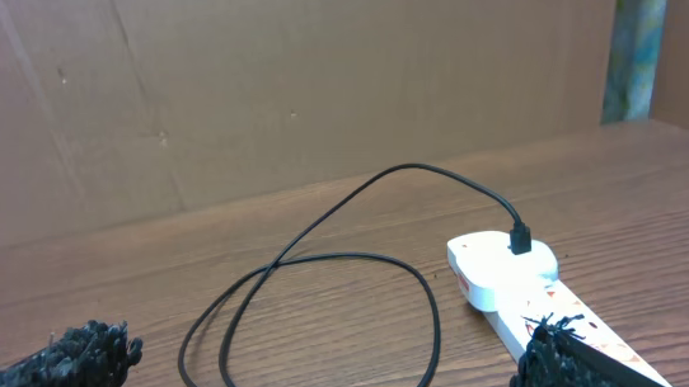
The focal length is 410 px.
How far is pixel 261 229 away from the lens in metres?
0.533

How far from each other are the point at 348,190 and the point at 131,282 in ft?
0.991

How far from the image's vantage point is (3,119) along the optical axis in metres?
0.546

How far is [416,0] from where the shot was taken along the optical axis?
0.552 m

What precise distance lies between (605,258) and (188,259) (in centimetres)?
44.2

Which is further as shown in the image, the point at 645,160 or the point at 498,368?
the point at 645,160

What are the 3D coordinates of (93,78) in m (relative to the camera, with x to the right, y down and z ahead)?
(-0.339, -0.156, 0.541)

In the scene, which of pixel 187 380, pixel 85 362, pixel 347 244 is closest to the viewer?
pixel 85 362

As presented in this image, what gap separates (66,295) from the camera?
469 mm

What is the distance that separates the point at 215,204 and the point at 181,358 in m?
0.321

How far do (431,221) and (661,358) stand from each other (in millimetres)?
242

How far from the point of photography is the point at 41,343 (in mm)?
398

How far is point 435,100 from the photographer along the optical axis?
2.010ft

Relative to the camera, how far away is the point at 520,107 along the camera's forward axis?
63.2 centimetres

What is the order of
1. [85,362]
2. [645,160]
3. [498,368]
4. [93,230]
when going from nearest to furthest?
[85,362] < [498,368] < [645,160] < [93,230]

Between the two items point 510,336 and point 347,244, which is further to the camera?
point 347,244

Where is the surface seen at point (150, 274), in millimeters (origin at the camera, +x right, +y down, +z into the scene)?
(-230, 96, 479)

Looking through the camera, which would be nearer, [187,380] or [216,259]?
[187,380]

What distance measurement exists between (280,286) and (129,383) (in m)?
0.156

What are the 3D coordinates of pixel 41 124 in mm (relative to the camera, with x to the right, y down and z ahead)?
(-424, -96, 556)

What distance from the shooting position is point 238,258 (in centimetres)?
48.1

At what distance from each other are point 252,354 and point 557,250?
11.63 inches

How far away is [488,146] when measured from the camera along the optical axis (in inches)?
25.72
